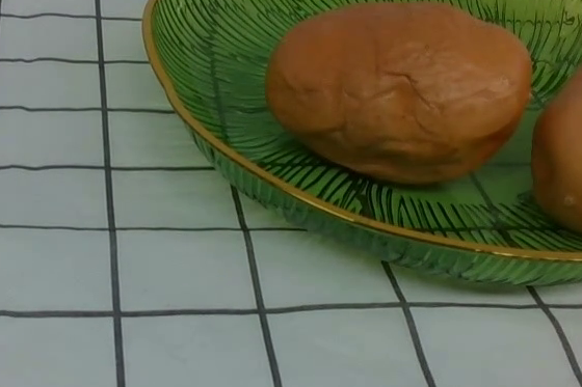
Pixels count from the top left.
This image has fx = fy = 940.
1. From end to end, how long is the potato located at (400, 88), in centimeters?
9.2 cm
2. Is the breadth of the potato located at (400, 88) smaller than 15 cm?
yep
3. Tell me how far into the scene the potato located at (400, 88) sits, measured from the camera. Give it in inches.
12.5 in
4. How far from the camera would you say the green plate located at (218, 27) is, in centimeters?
42.3 cm
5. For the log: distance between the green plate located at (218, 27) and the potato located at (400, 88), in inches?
5.0 in
